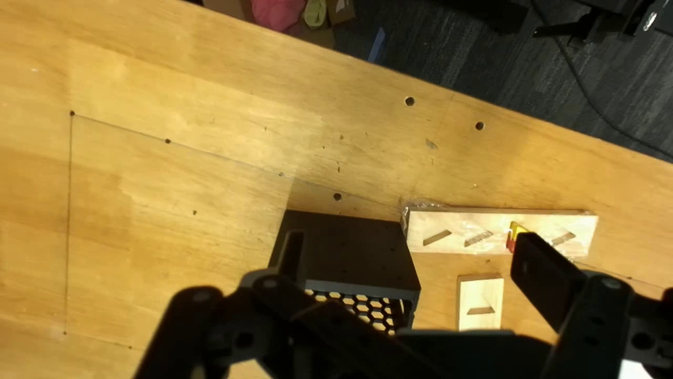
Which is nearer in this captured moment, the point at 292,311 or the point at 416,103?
the point at 292,311

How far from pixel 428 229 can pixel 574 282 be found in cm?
32.3

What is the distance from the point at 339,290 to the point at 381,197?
0.150m

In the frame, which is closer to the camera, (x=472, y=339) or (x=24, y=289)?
(x=472, y=339)

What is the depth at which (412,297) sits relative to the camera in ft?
1.085

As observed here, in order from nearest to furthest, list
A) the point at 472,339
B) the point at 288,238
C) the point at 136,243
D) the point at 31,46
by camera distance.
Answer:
the point at 472,339 → the point at 288,238 → the point at 31,46 → the point at 136,243

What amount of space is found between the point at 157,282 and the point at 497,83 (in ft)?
3.854

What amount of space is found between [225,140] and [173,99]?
68 millimetres

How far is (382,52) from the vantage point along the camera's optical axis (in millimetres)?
1229

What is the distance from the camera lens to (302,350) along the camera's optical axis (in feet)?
0.309

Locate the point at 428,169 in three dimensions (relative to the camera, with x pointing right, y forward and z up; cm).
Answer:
(10.1, 43.4, 2.6)

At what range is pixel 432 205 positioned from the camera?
1.473 feet

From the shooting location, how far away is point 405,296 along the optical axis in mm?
330

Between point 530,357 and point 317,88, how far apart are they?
35.3cm

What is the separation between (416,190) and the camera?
443 mm

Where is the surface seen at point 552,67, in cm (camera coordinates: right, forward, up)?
(69.2, 124.4, 40.2)

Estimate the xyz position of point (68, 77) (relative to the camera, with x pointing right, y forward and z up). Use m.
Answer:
(-0.279, 0.399, 0.119)

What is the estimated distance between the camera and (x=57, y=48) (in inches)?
15.34

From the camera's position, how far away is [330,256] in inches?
14.34

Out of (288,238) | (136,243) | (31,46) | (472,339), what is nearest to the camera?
(472,339)

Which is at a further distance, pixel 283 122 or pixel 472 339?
pixel 283 122

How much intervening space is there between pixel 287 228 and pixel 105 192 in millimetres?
219

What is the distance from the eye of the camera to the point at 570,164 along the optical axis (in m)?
0.432
